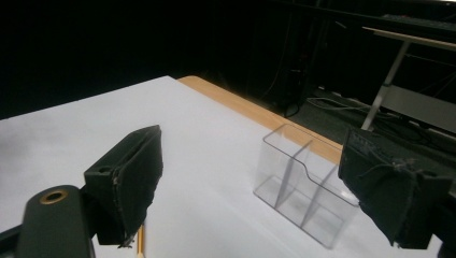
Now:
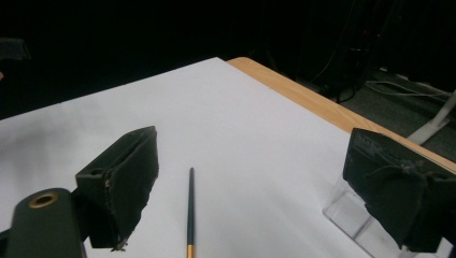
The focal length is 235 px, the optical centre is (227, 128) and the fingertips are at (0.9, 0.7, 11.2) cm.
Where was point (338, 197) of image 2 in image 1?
[265, 180]
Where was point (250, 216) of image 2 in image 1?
[195, 202]
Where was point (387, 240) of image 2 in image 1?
[301, 207]
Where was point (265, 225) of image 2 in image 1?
[207, 207]
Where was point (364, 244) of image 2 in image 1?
[283, 212]
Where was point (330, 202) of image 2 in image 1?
[259, 184]
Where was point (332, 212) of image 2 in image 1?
[261, 191]
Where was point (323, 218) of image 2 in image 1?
[253, 197]
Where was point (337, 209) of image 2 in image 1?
[265, 188]
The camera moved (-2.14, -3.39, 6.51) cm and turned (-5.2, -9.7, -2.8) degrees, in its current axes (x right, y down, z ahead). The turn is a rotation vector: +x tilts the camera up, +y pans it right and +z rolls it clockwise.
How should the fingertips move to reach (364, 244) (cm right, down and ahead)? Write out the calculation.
Same point in image 1: (283, 212)
Lens distortion: small
Corrected for the turn = (283, 212) rotated by (5.2, 9.7, 2.8) degrees = (321, 196)
Disparity in y = 196 - 244 = -48 px
Pixels from centre = 196 - 128 = 68 px
Depth = (focal length * move down - pixels from centre * move ahead) / disparity = (235 * (-3.39) - 68 * 6.51) / (-48) = (-796.65 - 442.68) / (-48) = -1239.33 / (-48) = 25.8 cm
Right of the camera ~ 15.2 cm
Down from the camera ~ 12.9 cm
Offset = (right, down, depth) - fingertips = (15.2, 12.9, 25.8) - (0.9, 0.7, 11.2) = (14.3, 12.2, 14.6) cm
Between the fingers? no
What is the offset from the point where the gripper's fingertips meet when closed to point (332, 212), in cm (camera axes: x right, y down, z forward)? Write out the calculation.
Same point in image 1: (261, 191)
Lens distortion: small
Corrected for the turn = (261, 191) rotated by (5.2, 9.7, 2.8) degrees = (299, 173)
Disparity in y = 173 - 212 = -39 px
Pixels from centre = 173 - 128 = 45 px
Depth = (focal length * move down - pixels from centre * move ahead) / disparity = (235 * (-3.39) - 45 * 6.51) / (-39) = (-796.65 - 292.95) / (-39) = -1089.6 / (-39) = 27.9 cm
Right of the camera = (x - centre x) * depth / focal length = (332 - 227) * 27.9 / 235 = 12.5 cm
Down from the camera = (y - centre y) * depth / focal length = (212 - 128) * 27.9 / 235 = 10.0 cm
Offset = (right, down, depth) - fingertips = (12.5, 10.0, 27.9) - (0.9, 0.7, 11.2) = (11.6, 9.3, 16.7) cm
Between the fingers? no
